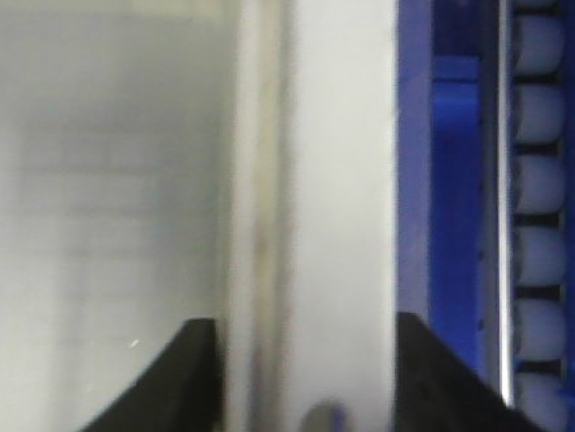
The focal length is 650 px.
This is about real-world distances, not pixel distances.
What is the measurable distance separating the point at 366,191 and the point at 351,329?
0.059 ft

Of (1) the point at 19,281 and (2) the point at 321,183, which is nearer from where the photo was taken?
(2) the point at 321,183

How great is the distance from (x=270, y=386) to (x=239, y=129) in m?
0.040

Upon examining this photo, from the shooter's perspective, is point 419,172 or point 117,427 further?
point 419,172

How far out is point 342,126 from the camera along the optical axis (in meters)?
0.086

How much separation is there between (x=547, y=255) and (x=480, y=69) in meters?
0.102

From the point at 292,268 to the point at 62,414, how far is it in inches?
8.19

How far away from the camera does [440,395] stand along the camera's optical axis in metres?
0.088

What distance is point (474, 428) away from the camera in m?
0.080

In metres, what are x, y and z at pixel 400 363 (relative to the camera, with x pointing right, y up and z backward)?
(0.017, -0.022, -0.100)

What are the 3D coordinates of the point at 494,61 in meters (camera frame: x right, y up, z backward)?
(0.104, 0.078, -0.324)

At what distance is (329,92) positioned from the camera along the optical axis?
87mm

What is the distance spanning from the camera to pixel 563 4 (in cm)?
31.5

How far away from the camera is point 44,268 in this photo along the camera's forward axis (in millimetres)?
268

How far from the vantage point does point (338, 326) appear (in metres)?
0.085

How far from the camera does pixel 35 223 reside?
27.0 centimetres

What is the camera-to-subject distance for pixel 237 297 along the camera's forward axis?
0.095 meters

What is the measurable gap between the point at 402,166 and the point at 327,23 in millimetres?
197

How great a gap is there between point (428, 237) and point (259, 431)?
0.199 m

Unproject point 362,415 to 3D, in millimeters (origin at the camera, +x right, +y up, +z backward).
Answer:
(10, -26, -85)

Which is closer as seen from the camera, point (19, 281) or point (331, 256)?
point (331, 256)
